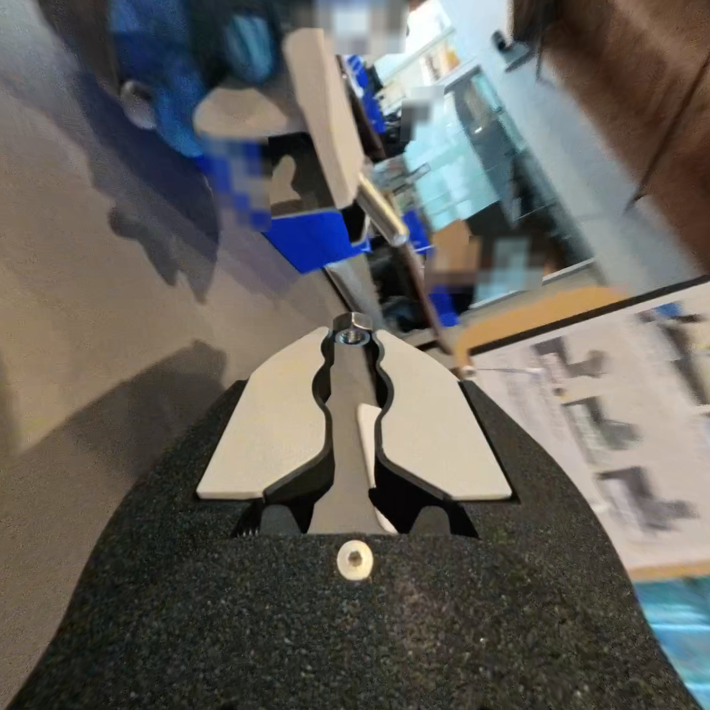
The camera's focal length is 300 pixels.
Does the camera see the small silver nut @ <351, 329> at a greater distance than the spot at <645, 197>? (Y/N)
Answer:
N.
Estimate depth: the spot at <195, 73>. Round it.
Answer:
13cm.
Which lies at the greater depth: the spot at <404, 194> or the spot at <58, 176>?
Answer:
The spot at <404, 194>.
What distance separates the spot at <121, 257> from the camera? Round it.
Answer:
19cm.
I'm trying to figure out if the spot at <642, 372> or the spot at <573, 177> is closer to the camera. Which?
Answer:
The spot at <642, 372>.
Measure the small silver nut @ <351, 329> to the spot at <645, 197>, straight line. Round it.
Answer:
479cm.
